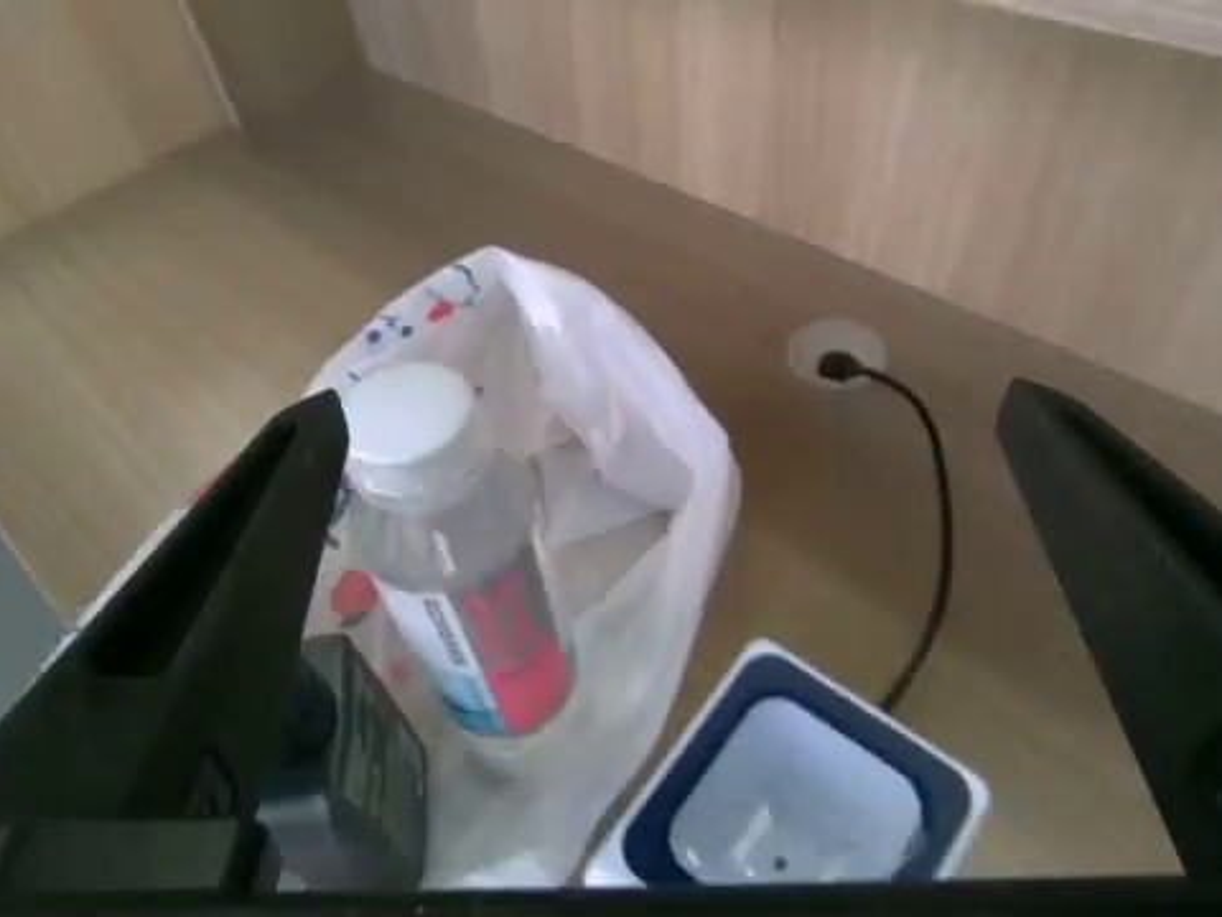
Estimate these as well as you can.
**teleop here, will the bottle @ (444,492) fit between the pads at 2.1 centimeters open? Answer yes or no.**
no

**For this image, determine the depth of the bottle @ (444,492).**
approximately 0.230 meters

